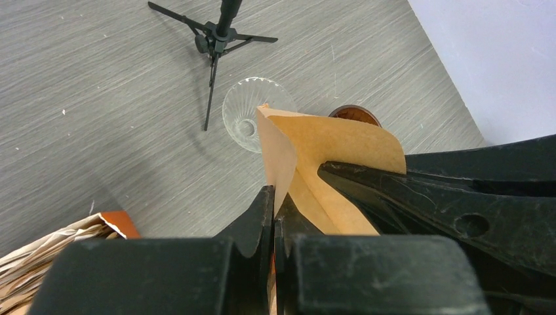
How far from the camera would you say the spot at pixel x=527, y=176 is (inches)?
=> 3.5 inches from the camera.
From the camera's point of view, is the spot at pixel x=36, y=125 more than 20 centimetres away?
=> yes
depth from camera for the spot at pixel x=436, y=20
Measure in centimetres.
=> Maybe 58.3 centimetres.
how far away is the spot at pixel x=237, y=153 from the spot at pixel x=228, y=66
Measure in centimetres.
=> It's about 13.1 centimetres.
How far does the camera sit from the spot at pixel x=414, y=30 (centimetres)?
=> Somewhere near 57.9 centimetres.
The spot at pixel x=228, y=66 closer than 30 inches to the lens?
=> yes
